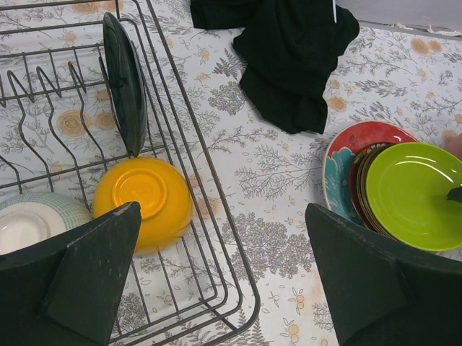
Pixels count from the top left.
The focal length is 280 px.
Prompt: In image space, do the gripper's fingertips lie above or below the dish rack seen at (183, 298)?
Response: above

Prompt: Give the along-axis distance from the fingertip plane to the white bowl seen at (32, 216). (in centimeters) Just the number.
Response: 5.1

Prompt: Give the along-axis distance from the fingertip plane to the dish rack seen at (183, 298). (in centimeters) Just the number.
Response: 1.7

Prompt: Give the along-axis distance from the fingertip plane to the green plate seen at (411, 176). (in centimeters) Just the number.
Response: 17.5

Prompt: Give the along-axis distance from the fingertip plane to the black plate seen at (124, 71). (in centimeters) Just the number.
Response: 15.5

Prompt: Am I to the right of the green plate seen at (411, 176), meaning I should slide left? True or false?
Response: false

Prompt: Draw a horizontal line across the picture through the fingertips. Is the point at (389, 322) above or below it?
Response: below

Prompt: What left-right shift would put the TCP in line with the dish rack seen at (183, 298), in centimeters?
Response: 4.7 to the left

